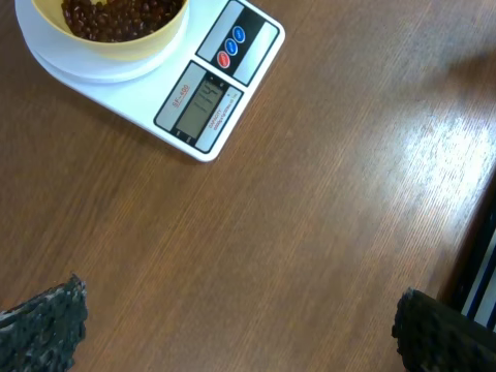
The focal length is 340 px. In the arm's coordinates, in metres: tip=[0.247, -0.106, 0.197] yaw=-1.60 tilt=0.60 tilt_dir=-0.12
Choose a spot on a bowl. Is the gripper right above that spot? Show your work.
Bowl: pixel (136, 50)
Where the gripper would land: (231, 257)
Error right in the picture ≈ -0.074 m
Error up in the picture ≈ 0.155 m
Picture right, in the arm's axes = (cos(yaw), sin(yaw)) = (cos(-1.60), sin(-1.60)) = (-0.029, -1.000)
Picture up, in the arm's axes = (-sin(yaw), cos(yaw)) = (1.000, -0.029)
Move = error right · picture right + error up · picture up = -0.074 · (-0.029, -1.000) + 0.155 · (1.000, -0.029) = (0.157, 0.070) m
Goal = tip + move = (0.247, -0.106) + (0.157, 0.070) = (0.404, -0.036) m
Distance to move = √(0.157² + 0.070²) = 0.172 m
Lined up (within 0.02 m)? 0.172 ≥ 0.02, so no
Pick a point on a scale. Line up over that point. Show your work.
Scale: pixel (180, 92)
Where the gripper would land: (231, 257)
Error right in the picture ≈ -0.047 m
Error up in the picture ≈ 0.144 m
Picture right, in the arm's axes = (cos(yaw), sin(yaw)) = (cos(-1.60), sin(-1.60)) = (-0.029, -1.000)
Picture up, in the arm's axes = (-sin(yaw), cos(yaw)) = (1.000, -0.029)
Move = error right · picture right + error up · picture up = -0.047 · (-0.029, -1.000) + 0.144 · (1.000, -0.029) = (0.145, 0.043) m
Goal = tip + move = (0.247, -0.106) + (0.145, 0.043) = (0.392, -0.063) m
Distance to move = √(0.145² + 0.043²) = 0.151 m
Already lined up (within 0.02 m)? 0.151 ≥ 0.02, so no
